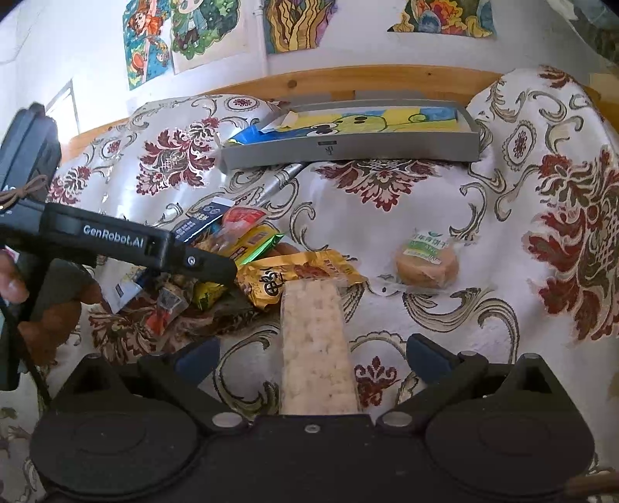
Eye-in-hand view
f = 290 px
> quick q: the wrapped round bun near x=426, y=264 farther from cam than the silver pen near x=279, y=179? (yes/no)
No.
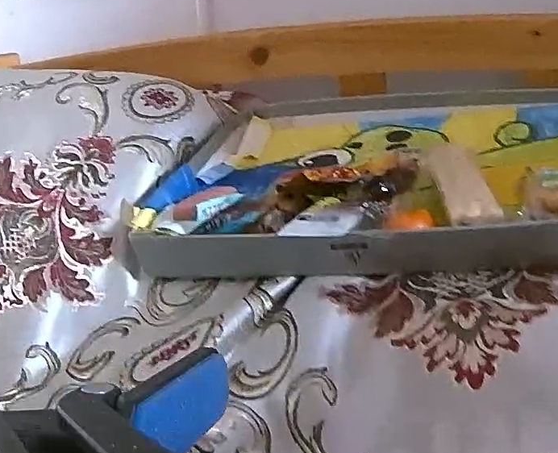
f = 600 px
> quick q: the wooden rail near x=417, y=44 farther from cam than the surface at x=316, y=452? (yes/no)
Yes.
